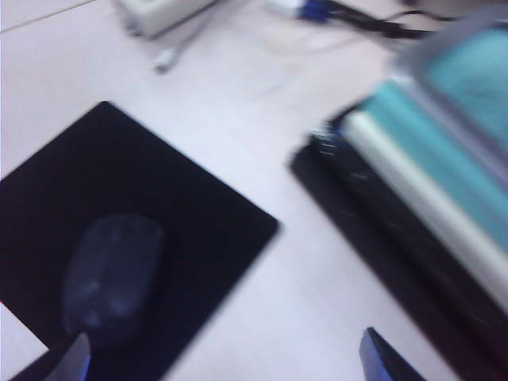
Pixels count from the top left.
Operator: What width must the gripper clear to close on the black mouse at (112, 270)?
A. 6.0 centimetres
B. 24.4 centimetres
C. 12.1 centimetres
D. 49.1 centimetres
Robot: A
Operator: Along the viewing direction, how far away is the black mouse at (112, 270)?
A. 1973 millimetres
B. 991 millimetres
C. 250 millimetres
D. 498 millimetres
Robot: C
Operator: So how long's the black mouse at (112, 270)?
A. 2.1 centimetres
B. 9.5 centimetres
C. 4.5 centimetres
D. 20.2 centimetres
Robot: B
